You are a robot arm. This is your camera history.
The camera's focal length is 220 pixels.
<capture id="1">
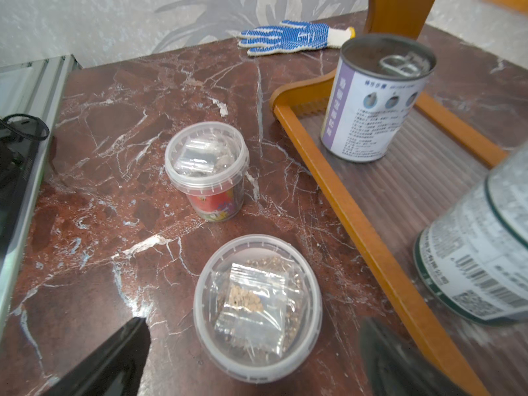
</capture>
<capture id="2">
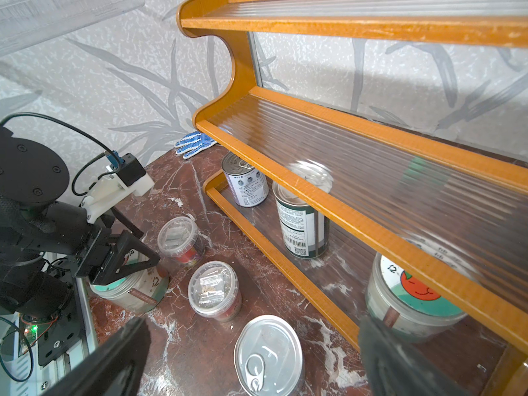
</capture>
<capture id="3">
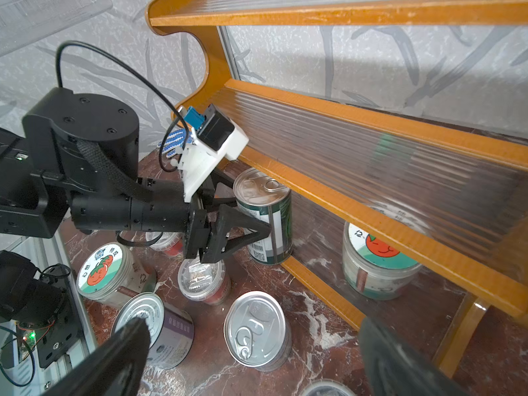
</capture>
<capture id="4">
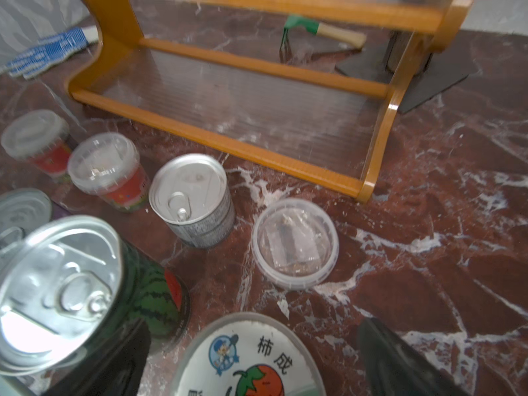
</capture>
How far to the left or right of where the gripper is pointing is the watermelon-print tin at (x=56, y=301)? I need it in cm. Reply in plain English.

10.5 cm to the left, approximately.

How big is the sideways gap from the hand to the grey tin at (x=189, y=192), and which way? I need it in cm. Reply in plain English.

Something like 6.3 cm to the left.

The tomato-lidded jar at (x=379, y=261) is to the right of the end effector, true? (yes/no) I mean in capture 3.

yes

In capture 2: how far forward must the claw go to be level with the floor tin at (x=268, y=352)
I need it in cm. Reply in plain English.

8.9 cm from the fingertips.

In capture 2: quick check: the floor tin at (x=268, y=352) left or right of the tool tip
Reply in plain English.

My answer: right.

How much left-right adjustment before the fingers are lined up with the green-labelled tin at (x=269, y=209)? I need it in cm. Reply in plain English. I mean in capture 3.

About 1.8 cm to the right, I think.

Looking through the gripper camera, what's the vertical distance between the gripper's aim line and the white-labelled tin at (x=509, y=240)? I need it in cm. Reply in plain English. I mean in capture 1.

Jog 2.3 cm up.

